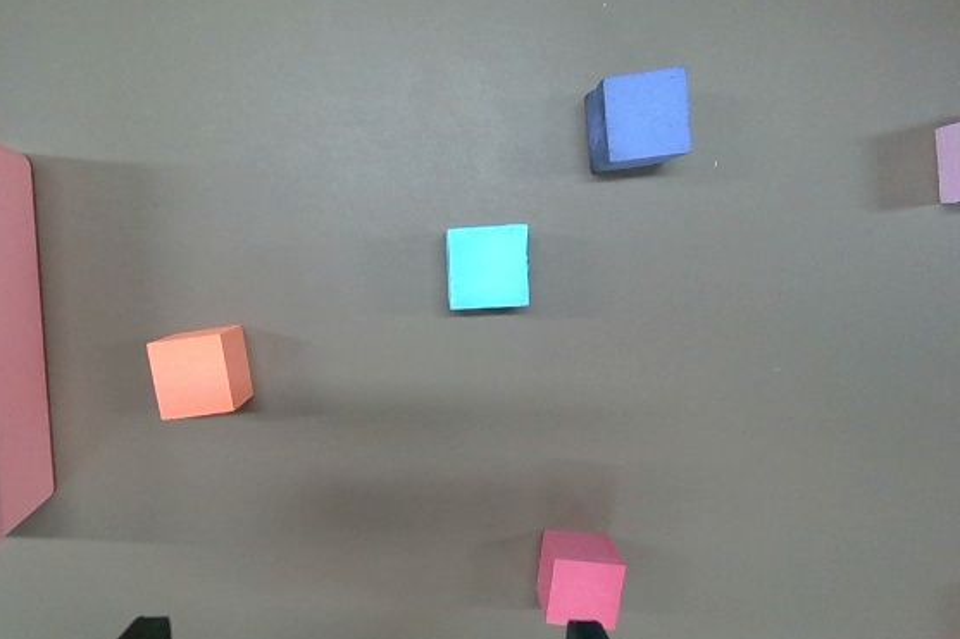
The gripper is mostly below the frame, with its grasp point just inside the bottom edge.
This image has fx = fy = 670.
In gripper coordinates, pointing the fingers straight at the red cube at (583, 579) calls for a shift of 5.8 in right and 5.1 in down.
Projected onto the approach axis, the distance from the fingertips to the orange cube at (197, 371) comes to 14.1 in.
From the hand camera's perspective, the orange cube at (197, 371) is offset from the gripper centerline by 1.6 in up.
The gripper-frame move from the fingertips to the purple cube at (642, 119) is 6.8 in right, 8.7 in up and 12.9 in forward.
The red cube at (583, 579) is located 16.4 in from the end effector's fingertips.
